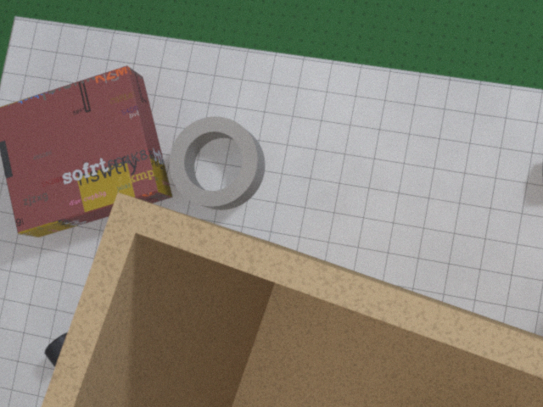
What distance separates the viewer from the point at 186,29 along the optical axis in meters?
1.40

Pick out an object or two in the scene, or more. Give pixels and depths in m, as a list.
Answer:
- box [80,152]: 0.476 m

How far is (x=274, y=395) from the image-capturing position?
46.3cm

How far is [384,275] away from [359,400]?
0.218 feet

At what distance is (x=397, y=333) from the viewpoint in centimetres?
45.3

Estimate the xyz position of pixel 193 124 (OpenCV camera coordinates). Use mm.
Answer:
(-42, -43, 472)

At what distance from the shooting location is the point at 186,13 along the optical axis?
4.588ft

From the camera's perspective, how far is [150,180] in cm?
46.6

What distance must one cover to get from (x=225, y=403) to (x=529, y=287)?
0.546ft

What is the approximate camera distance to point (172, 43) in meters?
0.50

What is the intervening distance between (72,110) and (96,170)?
36mm

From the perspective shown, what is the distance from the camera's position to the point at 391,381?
0.45 m

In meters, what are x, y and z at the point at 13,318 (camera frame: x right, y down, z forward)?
(-0.146, 0.065, 0.502)

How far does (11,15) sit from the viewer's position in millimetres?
1462

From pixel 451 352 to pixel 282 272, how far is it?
22.4cm
